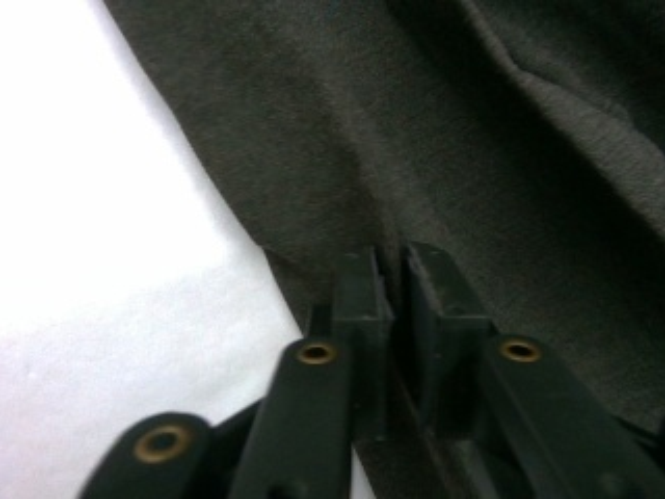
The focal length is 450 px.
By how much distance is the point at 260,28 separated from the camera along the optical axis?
0.099m

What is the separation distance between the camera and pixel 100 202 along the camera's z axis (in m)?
0.114

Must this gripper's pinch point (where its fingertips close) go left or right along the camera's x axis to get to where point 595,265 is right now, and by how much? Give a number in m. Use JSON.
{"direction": "right", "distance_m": 0.053}

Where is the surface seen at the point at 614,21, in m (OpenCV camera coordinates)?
(0.078, -0.063, 0.121)

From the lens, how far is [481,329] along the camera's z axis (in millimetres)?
73

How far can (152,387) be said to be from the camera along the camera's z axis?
0.111 m

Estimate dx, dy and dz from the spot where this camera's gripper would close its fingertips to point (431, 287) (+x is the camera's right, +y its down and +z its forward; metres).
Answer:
(0.003, -0.001, -0.032)

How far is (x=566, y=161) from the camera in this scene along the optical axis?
0.109 meters

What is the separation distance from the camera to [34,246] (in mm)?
110

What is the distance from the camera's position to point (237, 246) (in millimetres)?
115

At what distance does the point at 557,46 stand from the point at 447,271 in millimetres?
79

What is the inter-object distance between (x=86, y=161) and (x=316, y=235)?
63 mm

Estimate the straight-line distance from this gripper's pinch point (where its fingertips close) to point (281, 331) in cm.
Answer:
3.1

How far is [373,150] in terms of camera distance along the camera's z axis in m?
0.102

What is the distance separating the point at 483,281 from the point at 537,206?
2.4 cm

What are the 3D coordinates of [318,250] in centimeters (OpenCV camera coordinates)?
(-0.3, 0.0, 9.9)

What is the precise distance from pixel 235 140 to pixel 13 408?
7.9 centimetres

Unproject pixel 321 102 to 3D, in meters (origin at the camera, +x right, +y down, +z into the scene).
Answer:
(-0.002, -0.032, 0.100)

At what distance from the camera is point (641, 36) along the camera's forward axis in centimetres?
11.7

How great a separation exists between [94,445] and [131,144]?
0.242ft

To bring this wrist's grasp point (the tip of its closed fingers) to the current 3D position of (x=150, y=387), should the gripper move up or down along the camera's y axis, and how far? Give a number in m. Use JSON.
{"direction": "down", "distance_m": 0.026}

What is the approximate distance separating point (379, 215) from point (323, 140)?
0.068 ft
